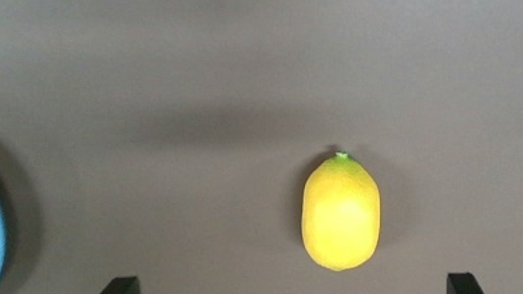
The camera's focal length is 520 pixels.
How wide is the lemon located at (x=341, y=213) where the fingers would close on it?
5.8 cm
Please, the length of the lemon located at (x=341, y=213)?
8.8 cm
